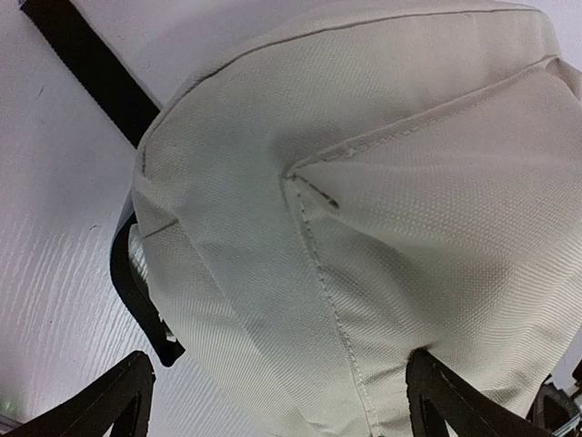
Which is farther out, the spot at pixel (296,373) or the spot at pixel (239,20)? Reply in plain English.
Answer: It would be the spot at pixel (239,20).
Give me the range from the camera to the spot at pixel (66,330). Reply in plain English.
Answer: Depth: 0.161 m.
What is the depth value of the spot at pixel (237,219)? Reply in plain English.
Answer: The spot at pixel (237,219) sits about 0.091 m away.
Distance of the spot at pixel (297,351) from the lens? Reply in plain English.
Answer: The camera is 0.107 m from the spot at pixel (297,351).
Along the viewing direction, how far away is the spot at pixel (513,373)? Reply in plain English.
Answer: About 0.084 m from the camera.
